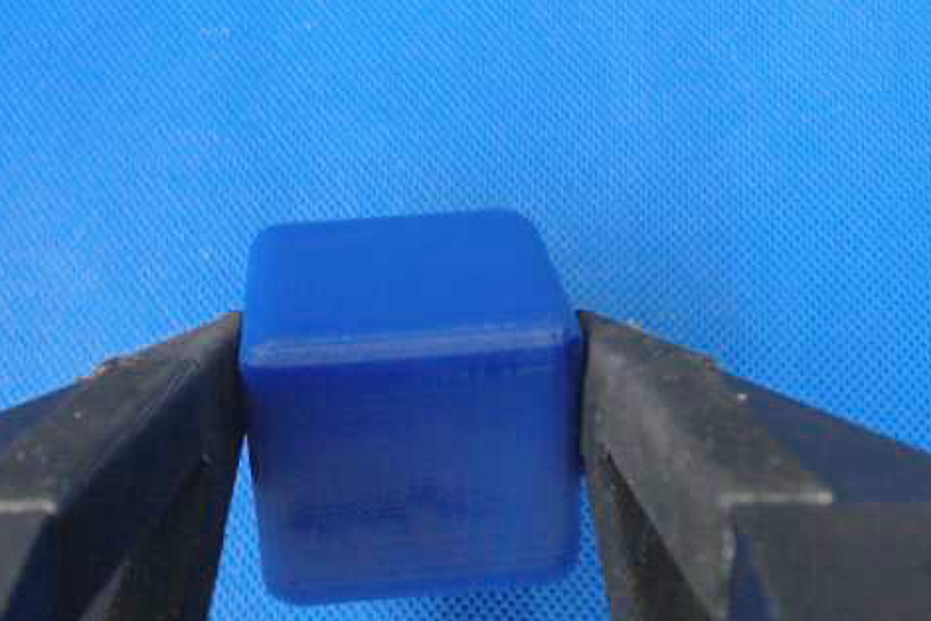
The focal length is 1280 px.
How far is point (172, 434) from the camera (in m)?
0.121
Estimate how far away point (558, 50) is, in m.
0.217
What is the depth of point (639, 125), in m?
0.211
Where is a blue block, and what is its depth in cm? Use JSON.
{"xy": [414, 345], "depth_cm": 13.8}
